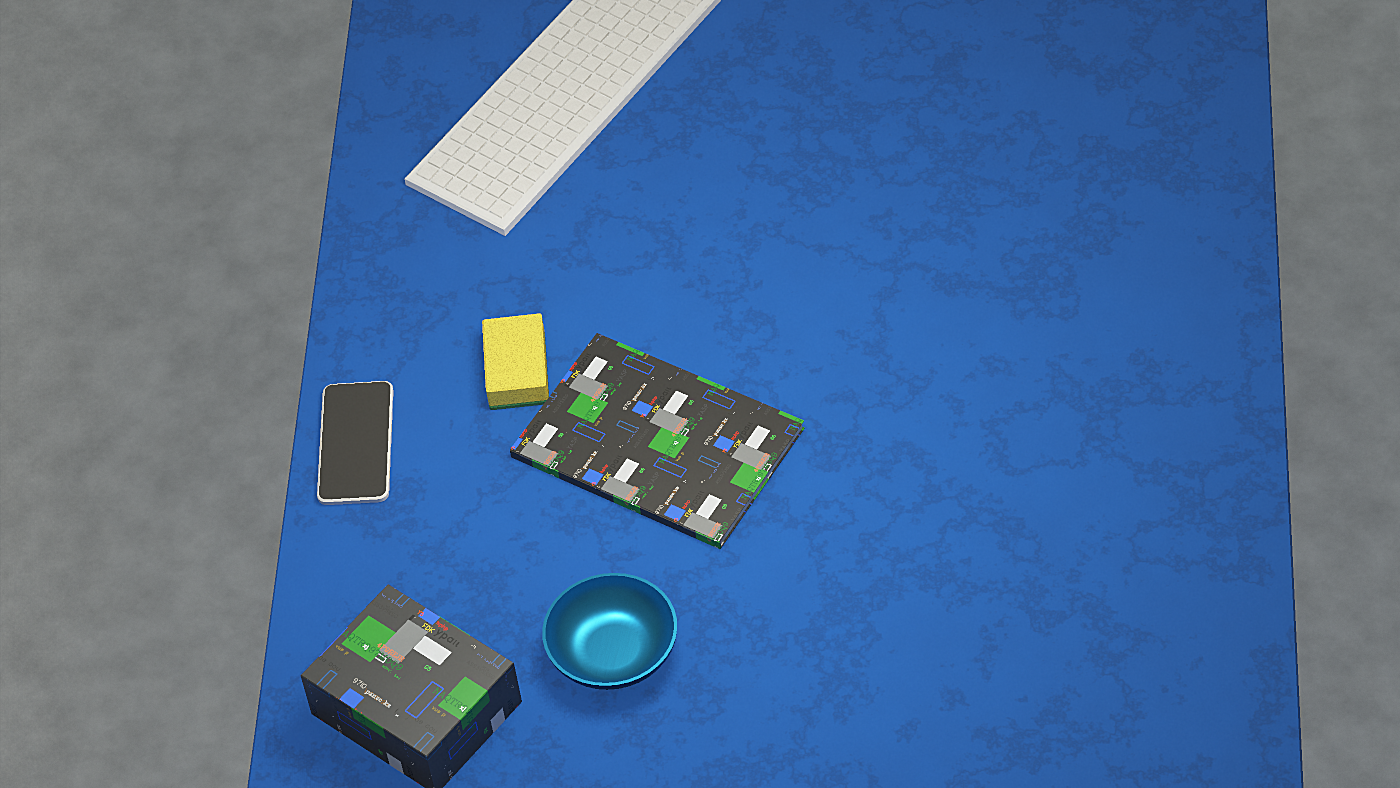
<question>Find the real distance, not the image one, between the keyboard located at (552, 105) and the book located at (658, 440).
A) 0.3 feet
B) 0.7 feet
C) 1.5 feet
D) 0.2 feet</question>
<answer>C) 1.5 feet</answer>
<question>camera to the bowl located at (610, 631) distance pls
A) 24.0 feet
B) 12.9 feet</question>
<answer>B) 12.9 feet</answer>
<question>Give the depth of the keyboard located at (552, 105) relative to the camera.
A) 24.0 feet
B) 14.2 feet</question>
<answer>B) 14.2 feet</answer>
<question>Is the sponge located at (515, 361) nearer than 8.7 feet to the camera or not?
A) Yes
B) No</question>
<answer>B) No</answer>
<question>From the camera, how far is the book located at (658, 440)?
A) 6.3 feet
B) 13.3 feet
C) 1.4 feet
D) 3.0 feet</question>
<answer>B) 13.3 feet</answer>
